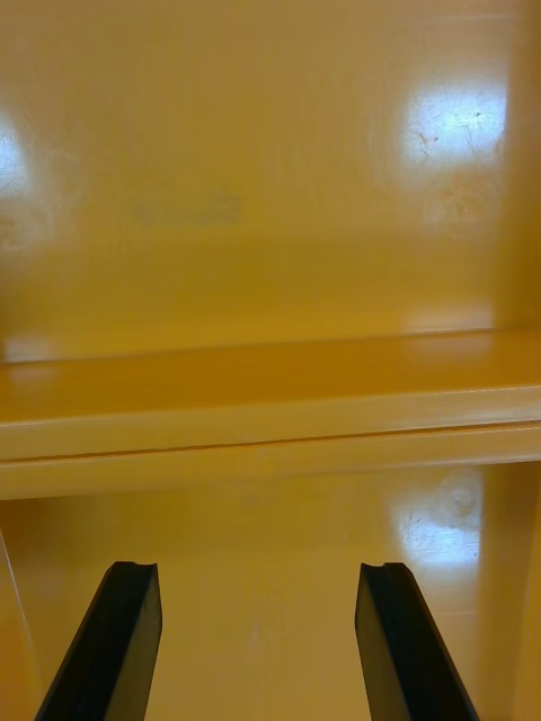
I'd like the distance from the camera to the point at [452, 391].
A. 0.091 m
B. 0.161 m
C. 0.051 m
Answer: B. 0.161 m
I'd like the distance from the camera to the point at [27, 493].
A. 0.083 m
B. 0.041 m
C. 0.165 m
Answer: C. 0.165 m
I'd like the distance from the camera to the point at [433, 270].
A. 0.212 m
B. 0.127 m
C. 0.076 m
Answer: A. 0.212 m
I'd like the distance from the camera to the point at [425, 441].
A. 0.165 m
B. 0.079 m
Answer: A. 0.165 m
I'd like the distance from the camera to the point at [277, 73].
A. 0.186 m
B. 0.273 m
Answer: A. 0.186 m
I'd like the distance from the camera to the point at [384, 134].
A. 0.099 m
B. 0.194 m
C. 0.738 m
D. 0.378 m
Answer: B. 0.194 m
